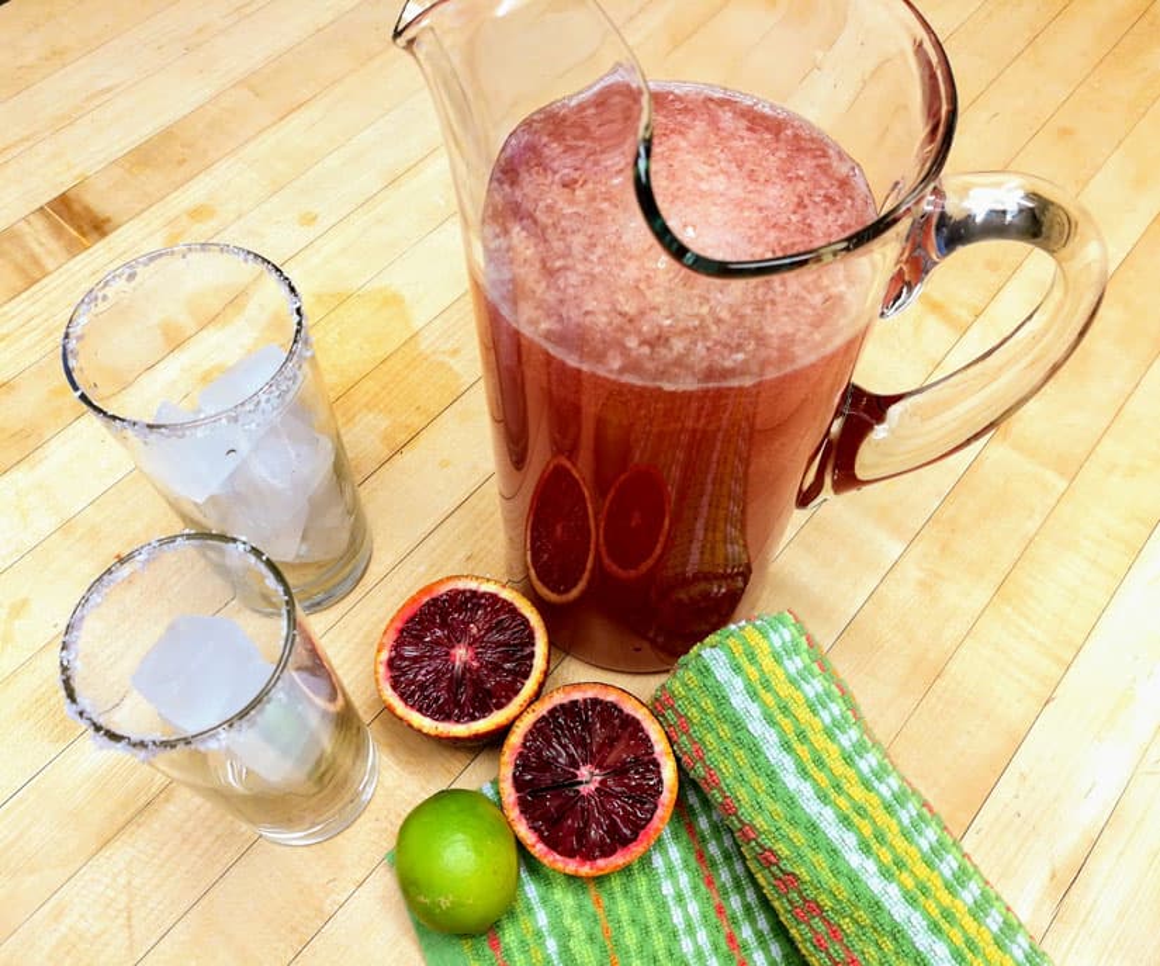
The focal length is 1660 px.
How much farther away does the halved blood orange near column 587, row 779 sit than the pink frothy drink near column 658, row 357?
96 millimeters
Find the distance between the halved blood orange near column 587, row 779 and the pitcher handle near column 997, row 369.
191 millimeters
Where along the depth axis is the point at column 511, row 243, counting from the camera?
476 millimeters
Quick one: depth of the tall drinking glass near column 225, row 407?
569 millimeters
